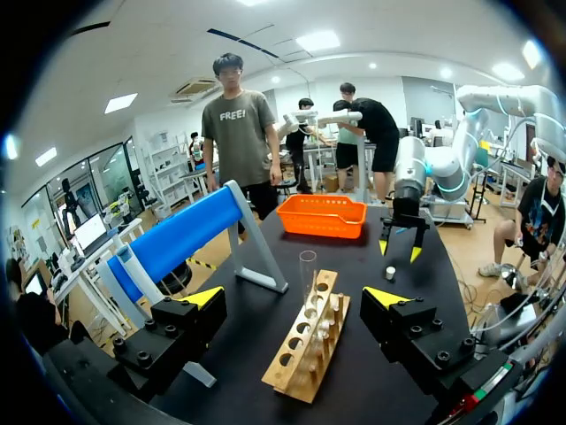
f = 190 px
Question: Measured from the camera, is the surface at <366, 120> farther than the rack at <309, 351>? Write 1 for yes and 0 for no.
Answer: 1

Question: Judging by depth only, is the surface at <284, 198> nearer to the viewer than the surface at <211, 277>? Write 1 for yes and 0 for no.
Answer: 0

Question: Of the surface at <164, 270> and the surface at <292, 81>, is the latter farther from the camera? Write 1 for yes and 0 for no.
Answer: 1

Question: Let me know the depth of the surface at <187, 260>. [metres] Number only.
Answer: 1.98

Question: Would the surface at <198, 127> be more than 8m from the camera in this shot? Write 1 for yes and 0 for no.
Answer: 0

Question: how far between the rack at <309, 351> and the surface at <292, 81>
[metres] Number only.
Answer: 5.49

